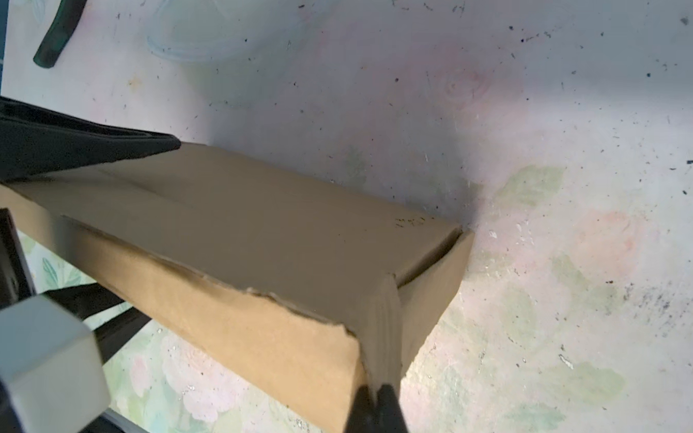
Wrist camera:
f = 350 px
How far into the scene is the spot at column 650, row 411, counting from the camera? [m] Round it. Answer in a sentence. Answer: The range from the camera to the spot at column 650, row 411 is 0.23 m.
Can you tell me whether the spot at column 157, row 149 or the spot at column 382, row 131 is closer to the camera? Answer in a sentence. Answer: Of the spot at column 382, row 131 and the spot at column 157, row 149, the one nearer the lens is the spot at column 157, row 149.
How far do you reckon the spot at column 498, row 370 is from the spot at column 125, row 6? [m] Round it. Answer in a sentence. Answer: Between the spot at column 498, row 370 and the spot at column 125, row 6, the distance is 0.55 m.
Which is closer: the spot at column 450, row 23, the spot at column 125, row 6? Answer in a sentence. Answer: Of the spot at column 450, row 23 and the spot at column 125, row 6, nearest the camera position is the spot at column 450, row 23.
